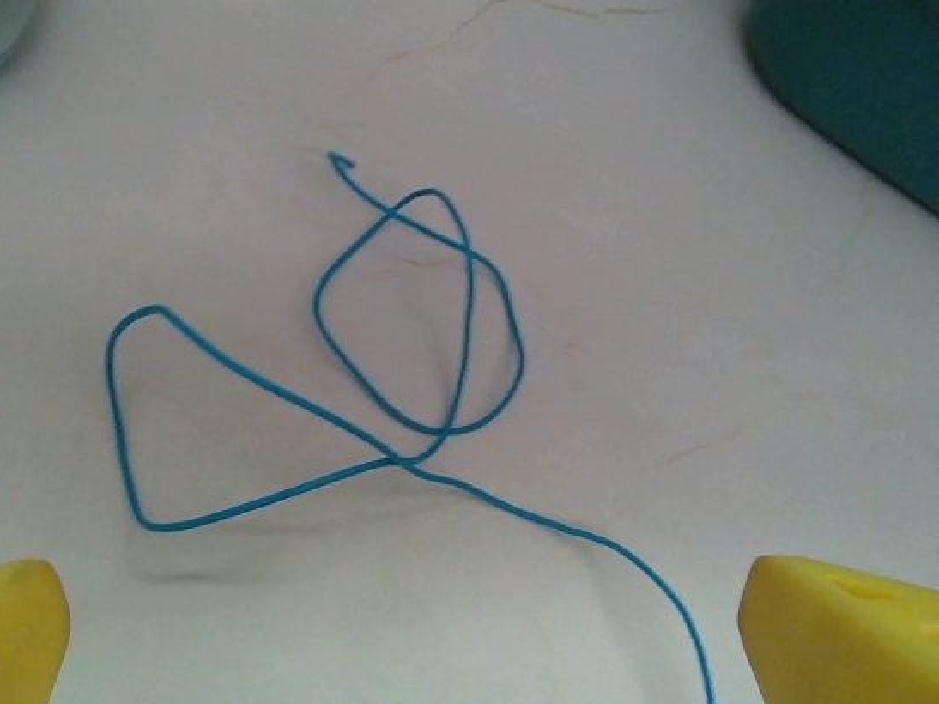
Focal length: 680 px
Does the part of the teal tray at <842, 24> lie within pixel columns width / 2 to width?
A. yes B. no
A
Suppose the teal tray at <842, 24> gets flicked horizontally so it leaves the picture as soon as possible. Does it go right or left?
A. left B. right
B
